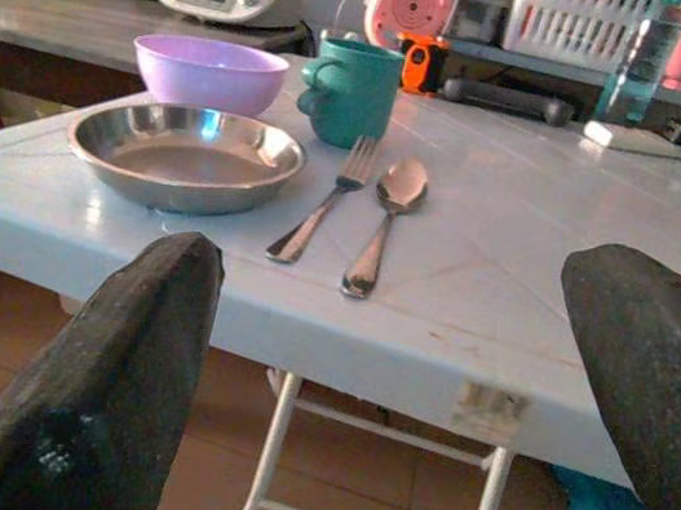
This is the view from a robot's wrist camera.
Q1. Measured from the camera, is pixel <605, 13> farther than pixel <437, 156>? True or false?
A1. true

Q2. Measured from the camera, is pixel <657, 413> farther than pixel <366, 242>? True or false?
A2. false

Q3. Measured from the camera, is pixel <639, 154> farther than pixel <177, 155>? True or false?
A3. true

